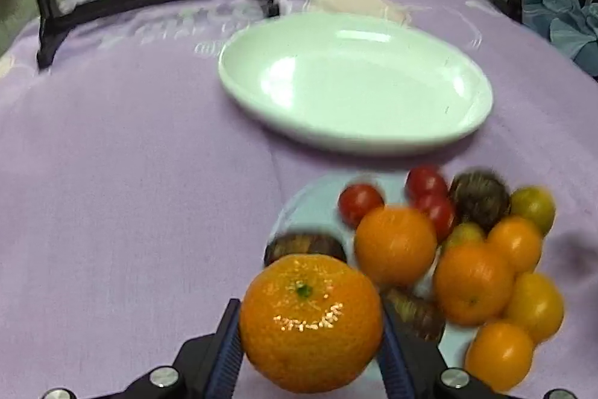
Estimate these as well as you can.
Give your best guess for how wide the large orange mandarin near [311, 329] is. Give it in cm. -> approx. 4.0cm
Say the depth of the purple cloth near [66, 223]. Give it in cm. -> approx. 21.9cm
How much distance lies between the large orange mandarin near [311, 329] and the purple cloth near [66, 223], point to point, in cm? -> approx. 21.2cm
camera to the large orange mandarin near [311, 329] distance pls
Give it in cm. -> approx. 9.2cm
